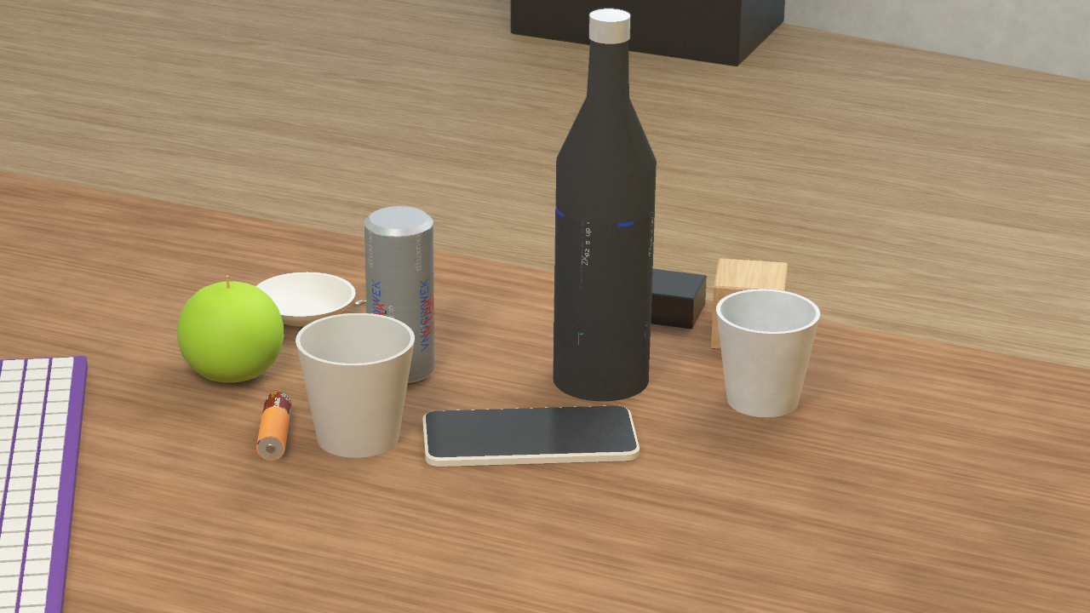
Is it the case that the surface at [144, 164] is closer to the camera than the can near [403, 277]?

no

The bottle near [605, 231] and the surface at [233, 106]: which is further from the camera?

the surface at [233, 106]

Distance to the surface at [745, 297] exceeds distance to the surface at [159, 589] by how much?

0.25 meters

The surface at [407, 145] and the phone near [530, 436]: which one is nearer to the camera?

the phone near [530, 436]

